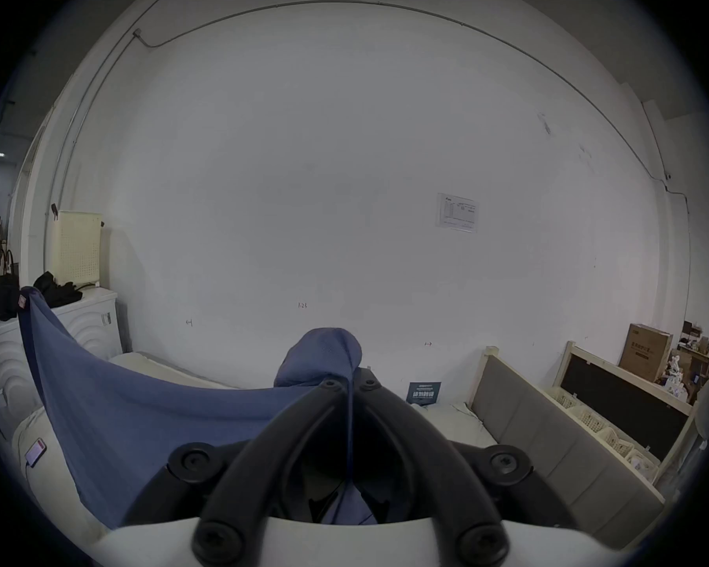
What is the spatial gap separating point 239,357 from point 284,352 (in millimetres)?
261

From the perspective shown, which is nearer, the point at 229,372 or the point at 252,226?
the point at 252,226

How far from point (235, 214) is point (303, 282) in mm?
471

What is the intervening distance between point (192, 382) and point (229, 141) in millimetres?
1260

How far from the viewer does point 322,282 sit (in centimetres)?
98.5

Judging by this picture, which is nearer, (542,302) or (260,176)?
(260,176)

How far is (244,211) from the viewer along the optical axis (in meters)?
0.938

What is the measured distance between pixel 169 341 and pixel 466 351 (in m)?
1.707

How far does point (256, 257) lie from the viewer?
965 millimetres

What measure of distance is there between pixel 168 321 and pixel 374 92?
1.714 meters

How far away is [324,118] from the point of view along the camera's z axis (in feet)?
2.921

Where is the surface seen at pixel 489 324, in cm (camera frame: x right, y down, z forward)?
(70.8, 21.8, 102.4)

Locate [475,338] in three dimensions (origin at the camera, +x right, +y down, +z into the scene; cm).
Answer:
(62.8, 28.9, 103.2)

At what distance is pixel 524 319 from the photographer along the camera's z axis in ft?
3.367

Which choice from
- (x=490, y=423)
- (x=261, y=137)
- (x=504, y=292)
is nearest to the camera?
(x=490, y=423)

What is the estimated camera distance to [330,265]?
38.42 inches

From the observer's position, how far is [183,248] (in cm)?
95.2

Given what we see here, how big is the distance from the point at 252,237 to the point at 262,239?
0.178ft

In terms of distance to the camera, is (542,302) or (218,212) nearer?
(218,212)

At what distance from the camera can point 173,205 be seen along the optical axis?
92.2 cm

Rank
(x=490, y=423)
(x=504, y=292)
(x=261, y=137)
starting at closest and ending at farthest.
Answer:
(x=490, y=423) → (x=261, y=137) → (x=504, y=292)

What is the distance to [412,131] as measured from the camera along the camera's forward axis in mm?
905

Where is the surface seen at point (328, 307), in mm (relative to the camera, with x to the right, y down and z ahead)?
(-116, 108, 998)
